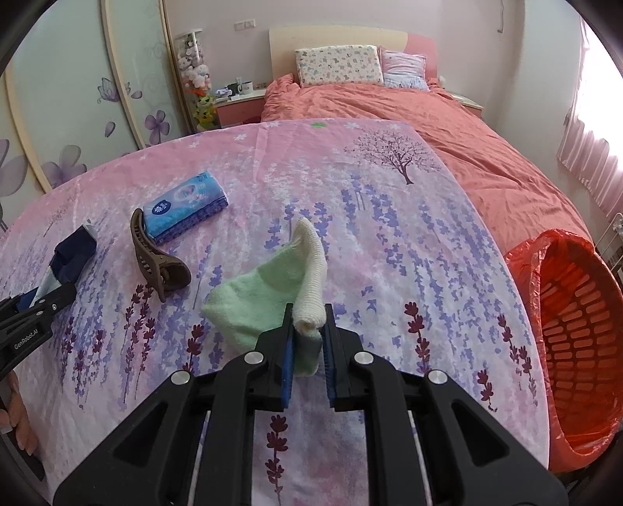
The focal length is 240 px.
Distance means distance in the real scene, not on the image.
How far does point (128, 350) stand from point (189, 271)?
7.3 centimetres

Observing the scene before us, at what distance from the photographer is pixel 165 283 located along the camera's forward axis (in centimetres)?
13.7

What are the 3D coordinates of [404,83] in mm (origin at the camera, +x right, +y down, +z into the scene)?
(739, -1357, 1449)

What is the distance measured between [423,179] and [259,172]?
0.537 feet

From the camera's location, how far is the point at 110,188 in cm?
25.9

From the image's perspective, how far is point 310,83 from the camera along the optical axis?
4.762 feet

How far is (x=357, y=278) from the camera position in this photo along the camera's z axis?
144 mm

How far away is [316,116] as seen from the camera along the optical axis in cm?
100.9

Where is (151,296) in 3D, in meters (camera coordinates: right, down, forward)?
(-0.113, 0.030, 0.141)

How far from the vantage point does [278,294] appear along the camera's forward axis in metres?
0.126

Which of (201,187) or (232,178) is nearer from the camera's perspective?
(201,187)

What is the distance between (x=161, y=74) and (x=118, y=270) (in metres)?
2.087

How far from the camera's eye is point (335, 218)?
0.178m

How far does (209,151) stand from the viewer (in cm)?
27.6

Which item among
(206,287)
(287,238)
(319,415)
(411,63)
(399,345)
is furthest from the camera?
(411,63)

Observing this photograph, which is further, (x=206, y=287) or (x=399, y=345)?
(x=206, y=287)
